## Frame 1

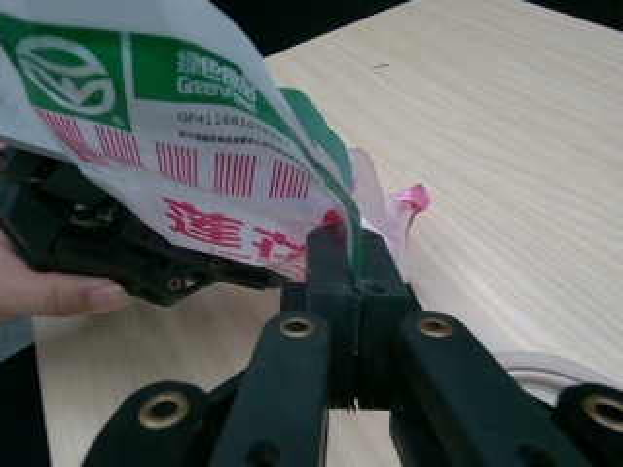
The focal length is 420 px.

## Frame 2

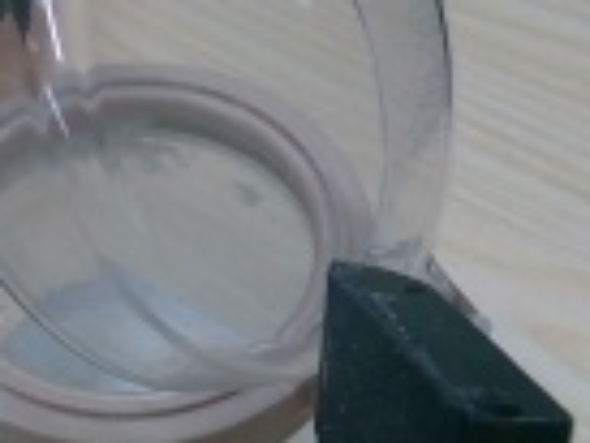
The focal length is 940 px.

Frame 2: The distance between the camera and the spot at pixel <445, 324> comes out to nine centimetres.
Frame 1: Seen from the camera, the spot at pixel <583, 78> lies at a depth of thirty-nine centimetres.
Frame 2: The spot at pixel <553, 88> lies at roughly thirty-two centimetres from the camera.
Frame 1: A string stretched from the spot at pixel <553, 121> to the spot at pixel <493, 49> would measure thirteen centimetres.
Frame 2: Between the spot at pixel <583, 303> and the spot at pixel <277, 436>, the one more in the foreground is the spot at pixel <277, 436>.
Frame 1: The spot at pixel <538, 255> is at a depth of twenty-seven centimetres.
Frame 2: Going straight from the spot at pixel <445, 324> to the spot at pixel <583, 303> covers nineteen centimetres.
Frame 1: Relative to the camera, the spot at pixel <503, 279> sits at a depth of twenty-seven centimetres.
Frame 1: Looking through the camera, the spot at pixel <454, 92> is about forty centimetres away.
